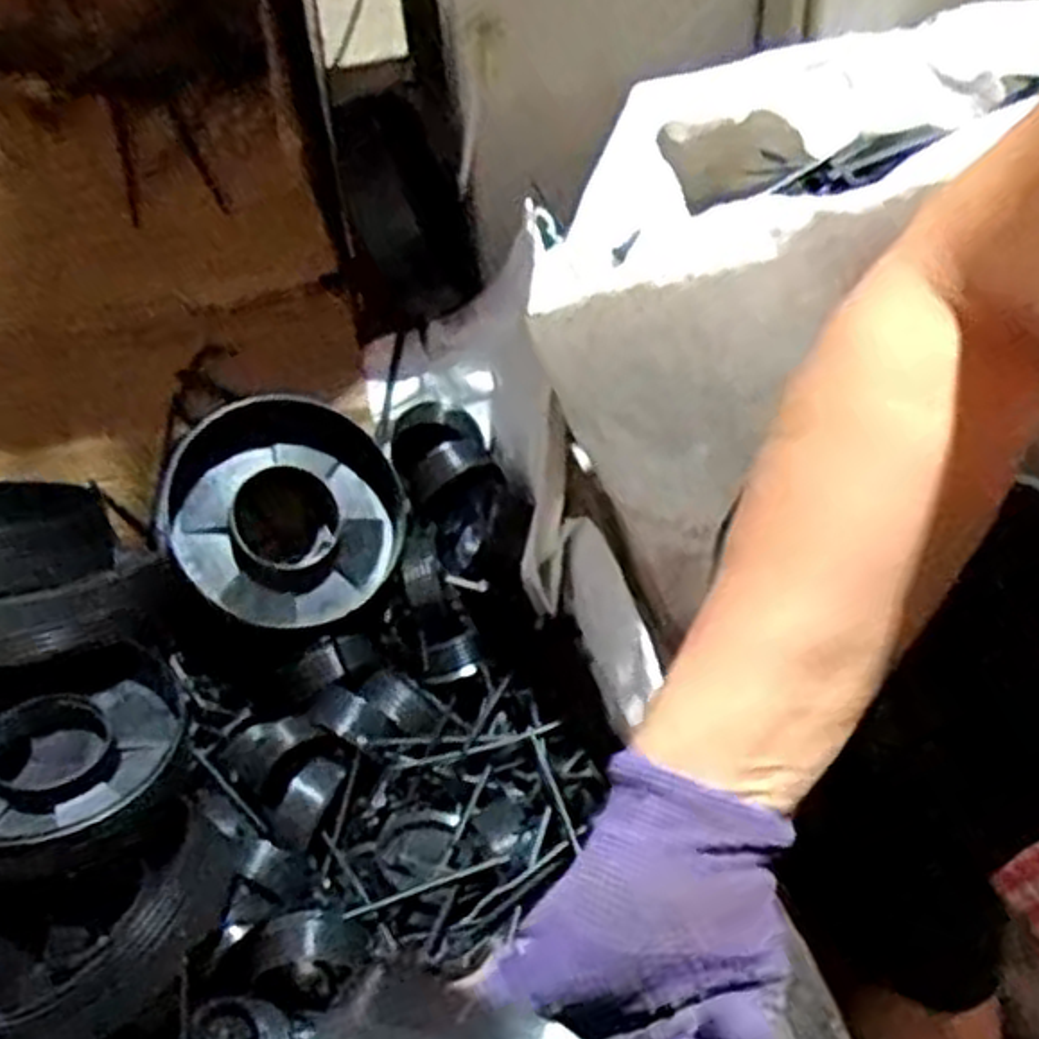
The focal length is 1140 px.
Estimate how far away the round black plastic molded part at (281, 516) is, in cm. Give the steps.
Endpoints: (155, 516), (405, 516)
True span ≈ 17.1 cm
Span in pixels = 405 - 155 = 250 px
Depth = focal length × true span / span in pixels = 1140 × 17.1 / 250 = 78.0 cm
